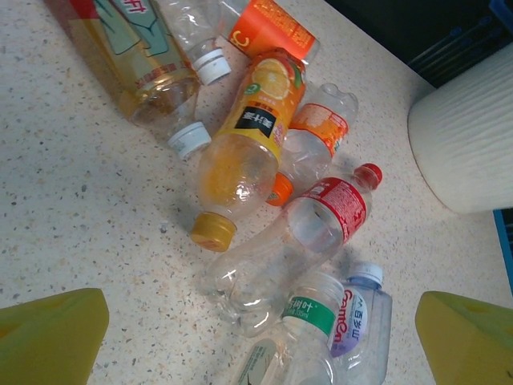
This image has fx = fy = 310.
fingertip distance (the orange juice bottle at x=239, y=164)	15 cm.
